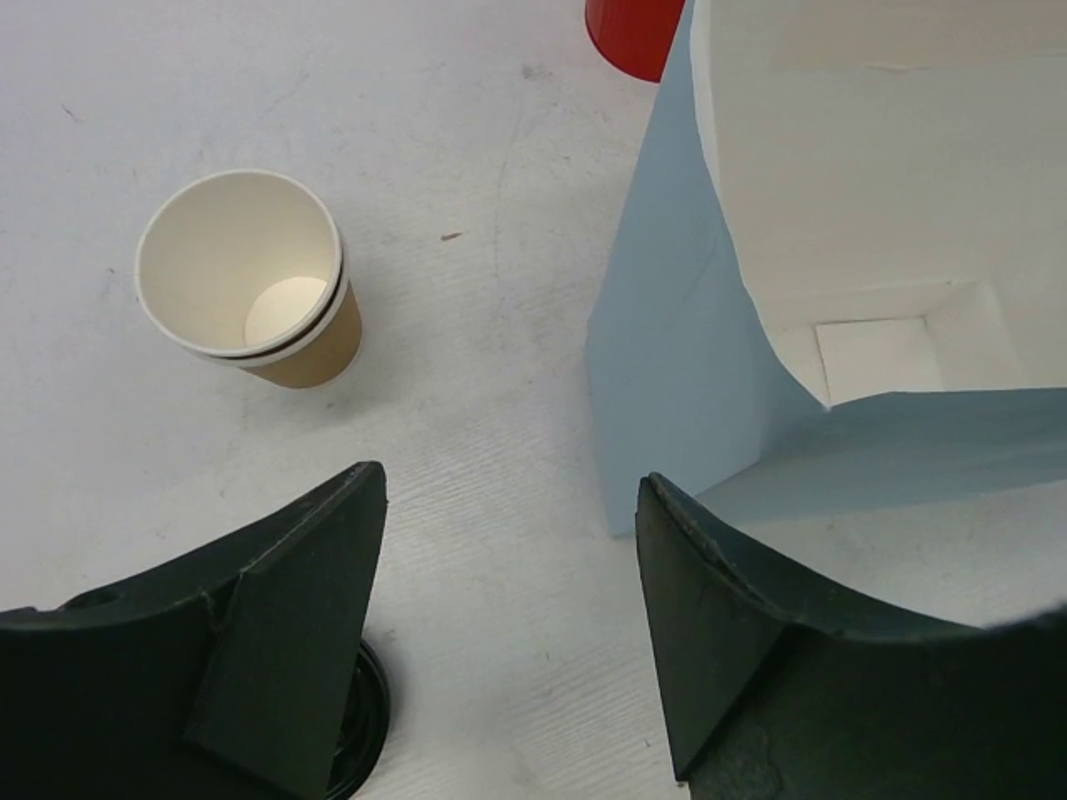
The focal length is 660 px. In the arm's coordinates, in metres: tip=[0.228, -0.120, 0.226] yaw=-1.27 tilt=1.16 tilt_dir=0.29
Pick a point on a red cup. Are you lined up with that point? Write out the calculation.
Red cup: at (631, 32)
Spot straight below the gripper: (510, 545)
Offset right in the picture: about 0.066 m
Offset up in the picture: about 0.305 m
Picture right, in the arm's axes = (cos(yaw), sin(yaw)) = (cos(-1.27), sin(-1.27)) = (0.296, -0.955)
Picture up, in the arm's axes = (-sin(yaw), cos(yaw)) = (0.955, 0.296)
Move = offset right * picture right + offset up * picture up = 0.066 * (0.296, -0.955) + 0.305 * (0.955, 0.296) = (0.311, 0.027) m
Goal = tip + move = (0.228, -0.120) + (0.311, 0.027) = (0.539, -0.093) m
Distance to move = sqrt(0.311^2 + 0.027^2) = 0.312 m
Lined up (within 0.02 m)? 0.312 >= 0.02, so no
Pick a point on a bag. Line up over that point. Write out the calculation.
Bag: at (836, 362)
Spot straight below the gripper: (510, 545)
Offset right in the picture: about 0.189 m
Offset up in the picture: about 0.108 m
Picture right, in the arm's axes = (cos(yaw), sin(yaw)) = (cos(-1.27), sin(-1.27)) = (0.296, -0.955)
Picture up, in the arm's axes = (-sin(yaw), cos(yaw)) = (0.955, 0.296)
Move = offset right * picture right + offset up * picture up = 0.189 * (0.296, -0.955) + 0.108 * (0.955, 0.296) = (0.159, -0.149) m
Goal = tip + move = (0.228, -0.120) + (0.159, -0.149) = (0.387, -0.269) m
Distance to move = sqrt(0.159^2 + (-0.149)^2) = 0.218 m
Lined up before moving (within 0.02 m)? 0.218 >= 0.02, so no
